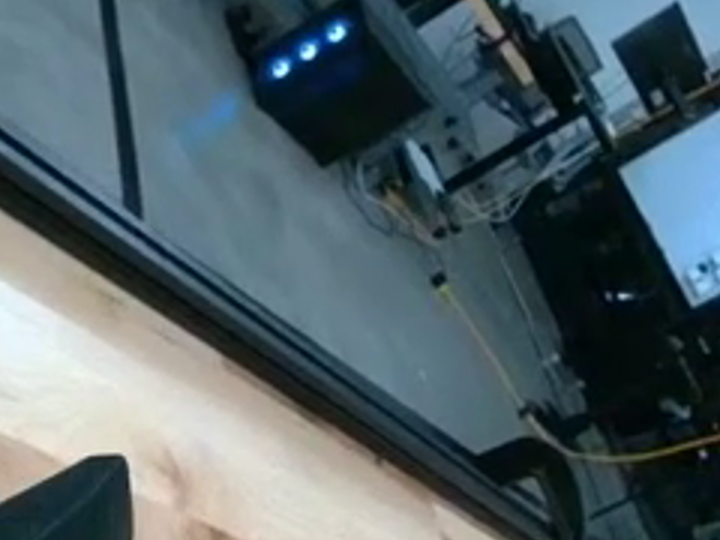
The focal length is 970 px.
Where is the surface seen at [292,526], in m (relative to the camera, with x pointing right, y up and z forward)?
(-0.029, -0.109, 0.408)

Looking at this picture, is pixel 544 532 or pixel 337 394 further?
pixel 544 532

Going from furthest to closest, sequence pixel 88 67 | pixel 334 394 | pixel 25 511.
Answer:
pixel 88 67 → pixel 334 394 → pixel 25 511

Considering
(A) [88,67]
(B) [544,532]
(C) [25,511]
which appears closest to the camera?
(C) [25,511]

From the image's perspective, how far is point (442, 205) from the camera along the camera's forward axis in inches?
139.79

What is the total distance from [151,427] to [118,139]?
5.690ft

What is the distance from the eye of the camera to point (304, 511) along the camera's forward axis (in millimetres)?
425

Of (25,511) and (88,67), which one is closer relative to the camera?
(25,511)

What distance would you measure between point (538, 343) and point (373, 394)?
3188 millimetres

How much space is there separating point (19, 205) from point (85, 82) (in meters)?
1.773

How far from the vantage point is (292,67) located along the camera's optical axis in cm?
279.4

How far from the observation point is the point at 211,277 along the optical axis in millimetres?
429

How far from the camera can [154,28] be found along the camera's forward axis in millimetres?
2435

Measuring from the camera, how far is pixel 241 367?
436 mm

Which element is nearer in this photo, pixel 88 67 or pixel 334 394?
pixel 334 394

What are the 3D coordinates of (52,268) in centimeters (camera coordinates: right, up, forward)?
(-10.8, 0.0, 34.2)

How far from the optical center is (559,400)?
3.582 m

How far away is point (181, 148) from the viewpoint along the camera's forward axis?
87.22 inches

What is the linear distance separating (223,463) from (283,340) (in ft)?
0.316

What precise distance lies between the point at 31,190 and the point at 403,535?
277 millimetres

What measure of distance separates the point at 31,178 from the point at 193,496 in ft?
0.414

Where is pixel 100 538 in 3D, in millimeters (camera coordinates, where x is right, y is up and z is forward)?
(-25, -26, 94)

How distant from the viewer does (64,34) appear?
2.047 metres
